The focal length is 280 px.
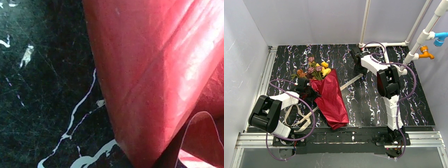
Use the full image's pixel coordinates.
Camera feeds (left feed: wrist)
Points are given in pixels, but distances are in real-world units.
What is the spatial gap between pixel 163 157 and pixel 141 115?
0.064 ft

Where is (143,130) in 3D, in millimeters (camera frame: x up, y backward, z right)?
(-14, -81, 9)

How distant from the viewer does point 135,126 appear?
82 mm

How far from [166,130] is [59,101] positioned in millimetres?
47

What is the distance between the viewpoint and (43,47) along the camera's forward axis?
97 mm

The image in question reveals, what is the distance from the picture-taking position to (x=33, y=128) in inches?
4.31

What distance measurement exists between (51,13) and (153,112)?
0.045 meters

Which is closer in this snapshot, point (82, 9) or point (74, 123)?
point (82, 9)

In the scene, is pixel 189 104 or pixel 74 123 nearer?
pixel 189 104

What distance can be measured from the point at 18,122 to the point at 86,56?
0.110 feet

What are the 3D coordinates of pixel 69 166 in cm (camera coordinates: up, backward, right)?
(-3.8, -12.9, -1.9)

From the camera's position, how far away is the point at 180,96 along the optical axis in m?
0.075

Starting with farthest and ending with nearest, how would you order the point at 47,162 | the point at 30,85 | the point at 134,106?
the point at 47,162
the point at 30,85
the point at 134,106

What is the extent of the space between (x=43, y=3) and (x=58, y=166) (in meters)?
0.069

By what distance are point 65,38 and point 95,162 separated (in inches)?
2.57

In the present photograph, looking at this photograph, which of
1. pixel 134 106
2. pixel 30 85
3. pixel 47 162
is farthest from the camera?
pixel 47 162

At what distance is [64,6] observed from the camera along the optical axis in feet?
0.309

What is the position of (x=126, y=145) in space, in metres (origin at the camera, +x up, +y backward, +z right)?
(-0.019, -0.088, 0.005)

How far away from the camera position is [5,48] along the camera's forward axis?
0.092 m

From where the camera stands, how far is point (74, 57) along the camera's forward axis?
4.11 inches

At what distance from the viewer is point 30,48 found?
0.312 ft

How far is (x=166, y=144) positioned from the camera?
0.083m
